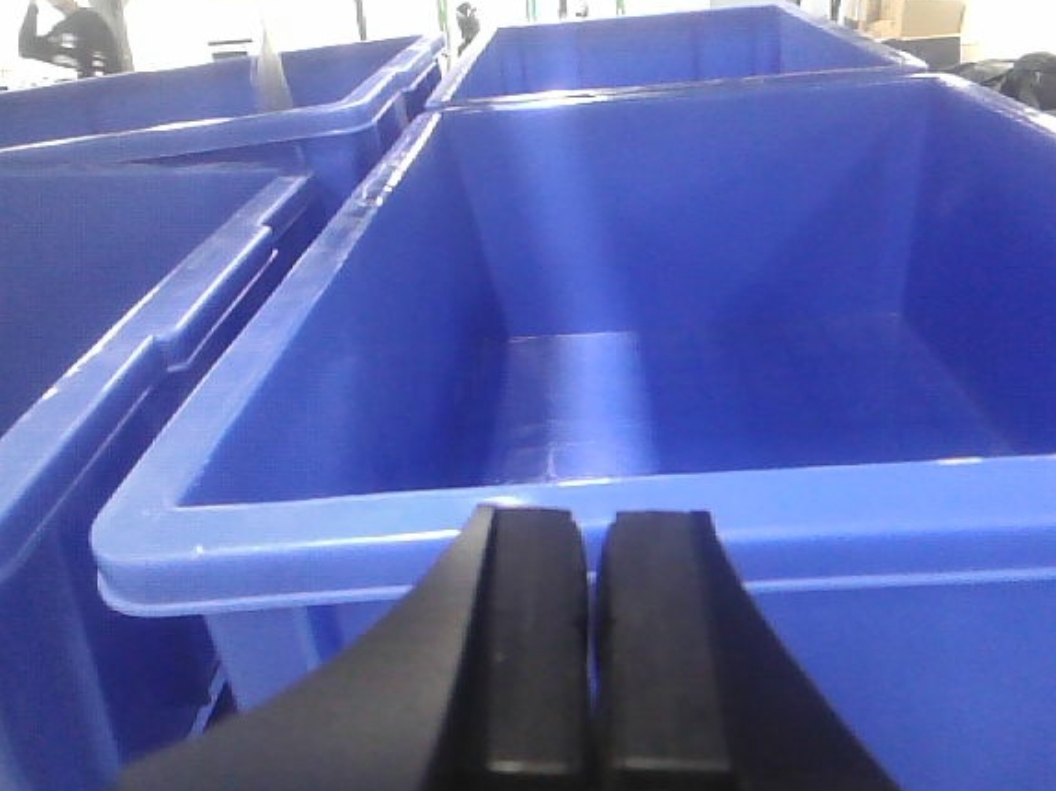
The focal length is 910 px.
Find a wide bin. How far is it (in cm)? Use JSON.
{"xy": [516, 63], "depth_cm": 102.1}
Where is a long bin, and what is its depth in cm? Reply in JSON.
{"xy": [826, 324], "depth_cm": 64.8}
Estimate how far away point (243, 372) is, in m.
0.26
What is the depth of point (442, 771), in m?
0.06
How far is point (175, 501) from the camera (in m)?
0.21
